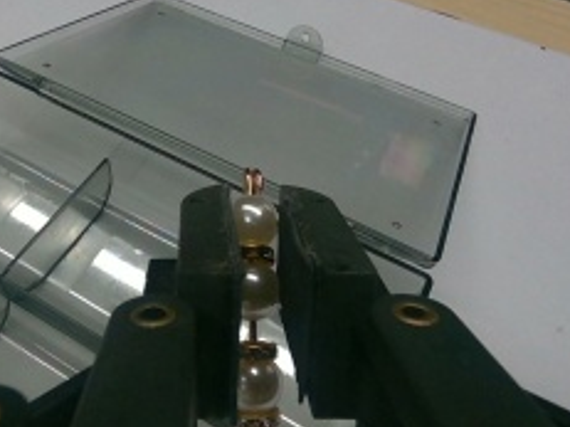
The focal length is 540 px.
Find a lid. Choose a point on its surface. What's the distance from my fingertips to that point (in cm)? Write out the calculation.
Where the fingertips would meet: at (248, 230), depth: about 11.2 cm
Lid: at (230, 95), depth: about 26.5 cm
Forward = object depth - fingertip depth = 26.5 - 11.2 = 15.3 cm
Right of the fingertips: about 0.3 cm
Down from the fingertips: about -5.8 cm
Straight-line distance = sqrt(forward^2 + right^2 + down^2) = sqrt(15.3^2 + 0.3^2 + (-5.8)^2) = 16.4 cm
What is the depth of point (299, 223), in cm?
8.7
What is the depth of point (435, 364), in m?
0.060
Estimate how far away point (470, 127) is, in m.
0.255
